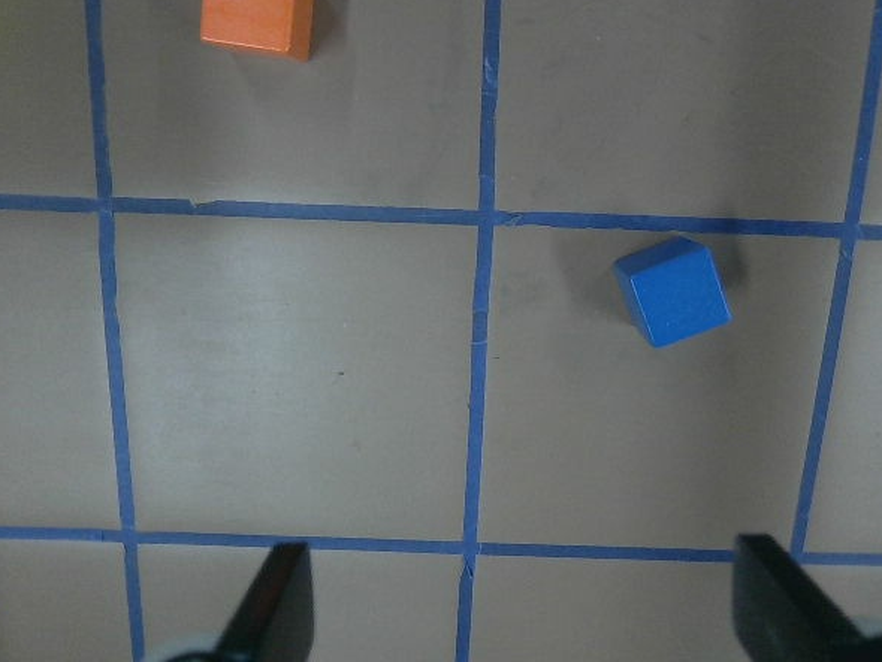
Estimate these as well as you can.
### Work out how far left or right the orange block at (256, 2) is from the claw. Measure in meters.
left by 0.126 m

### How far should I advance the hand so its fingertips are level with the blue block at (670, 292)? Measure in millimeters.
255 mm

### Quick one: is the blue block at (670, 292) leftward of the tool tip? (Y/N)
N

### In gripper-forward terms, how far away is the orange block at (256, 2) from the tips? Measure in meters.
0.237 m

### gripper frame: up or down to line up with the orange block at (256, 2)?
up

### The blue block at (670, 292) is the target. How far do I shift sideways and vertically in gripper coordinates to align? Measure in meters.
right by 0.107 m, up by 0.036 m

